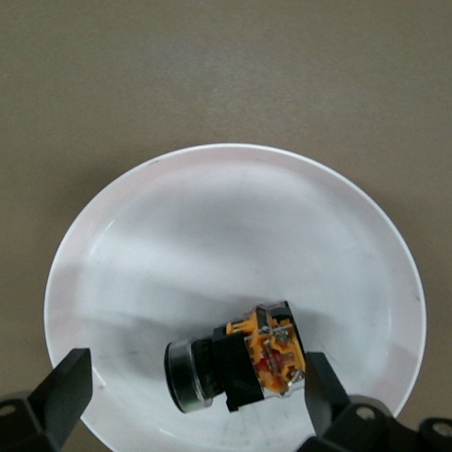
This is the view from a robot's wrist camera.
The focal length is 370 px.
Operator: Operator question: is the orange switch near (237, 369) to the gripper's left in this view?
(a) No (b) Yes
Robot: (a) No
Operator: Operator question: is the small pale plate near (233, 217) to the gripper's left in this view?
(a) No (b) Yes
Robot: (a) No
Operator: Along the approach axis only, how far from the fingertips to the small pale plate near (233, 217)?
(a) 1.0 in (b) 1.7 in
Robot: (a) 1.0 in
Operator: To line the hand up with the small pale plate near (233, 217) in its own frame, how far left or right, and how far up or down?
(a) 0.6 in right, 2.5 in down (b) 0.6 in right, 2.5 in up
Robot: (b) 0.6 in right, 2.5 in up
